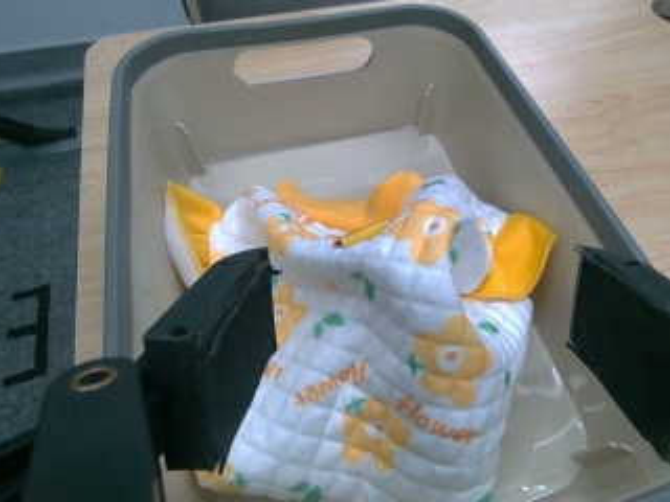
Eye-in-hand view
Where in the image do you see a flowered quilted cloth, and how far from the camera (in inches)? (384, 367), 6.5 in
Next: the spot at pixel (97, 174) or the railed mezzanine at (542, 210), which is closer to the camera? No railed mezzanine in view, so I can't say.
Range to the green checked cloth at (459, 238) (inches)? I can't answer that: there isn't a green checked cloth in the photo.
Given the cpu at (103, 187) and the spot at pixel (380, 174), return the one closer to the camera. I don't see any cpu in this image.
